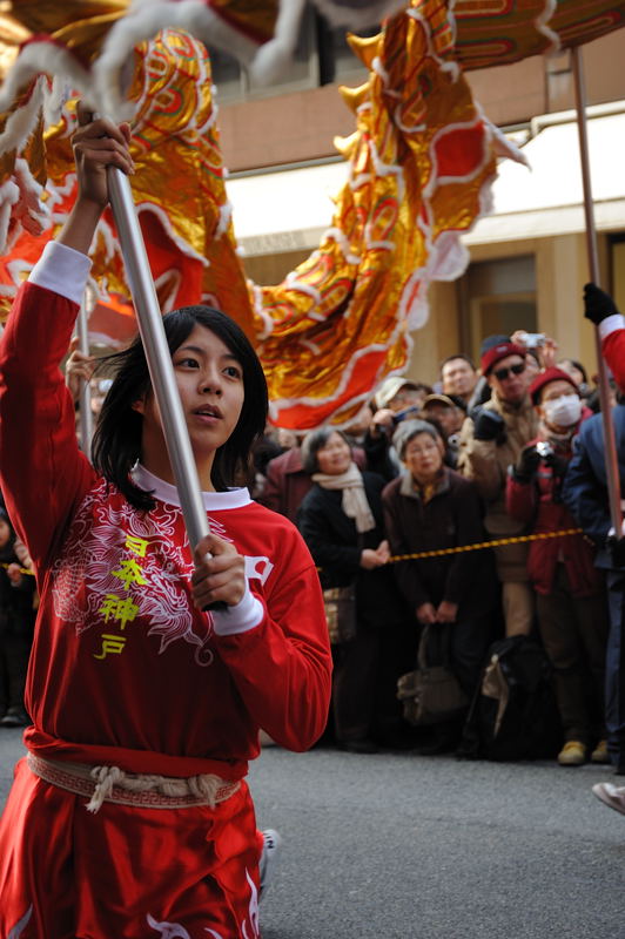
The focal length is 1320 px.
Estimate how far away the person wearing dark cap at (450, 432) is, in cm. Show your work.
Edges: (424, 400), (458, 466)
Real span: about 37.5 cm
Apparent span = sqrt((458 - 424)^2 + (466 - 400)^2) = 74 px
Depth = focal length * real span / apparent span = 1320 * 37.5 / 74 = 668.9 cm
